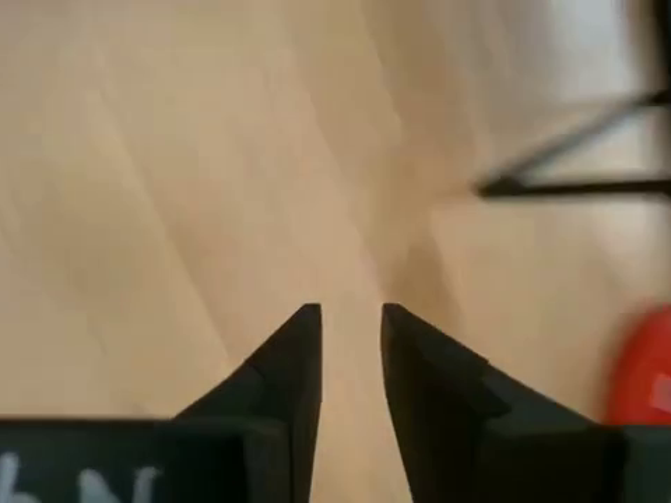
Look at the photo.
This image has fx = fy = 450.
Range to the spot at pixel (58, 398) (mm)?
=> 190 mm
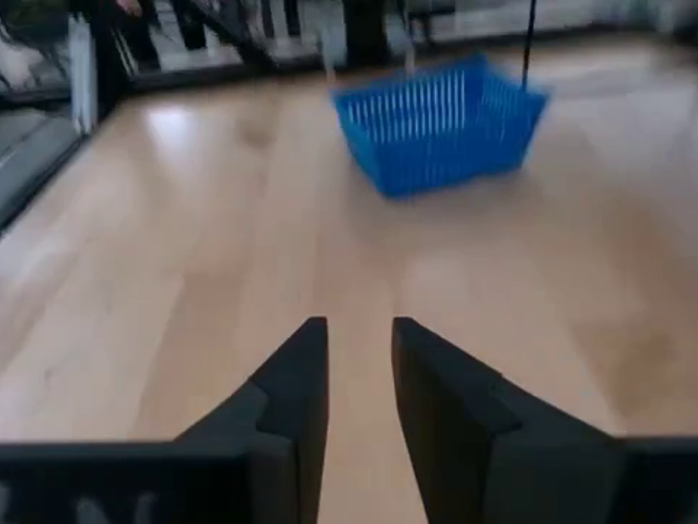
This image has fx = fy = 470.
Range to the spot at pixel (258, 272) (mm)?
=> 327 mm
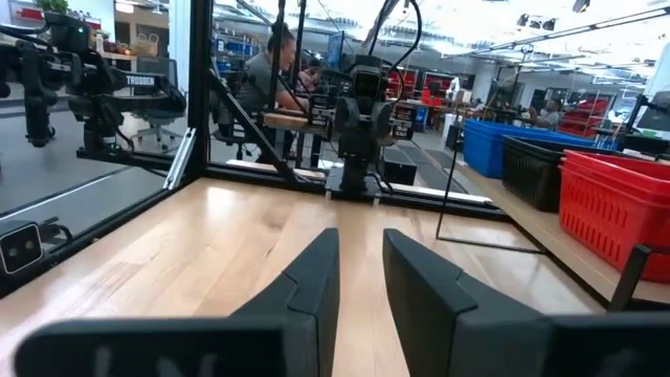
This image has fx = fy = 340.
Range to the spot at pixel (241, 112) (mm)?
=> 799 mm
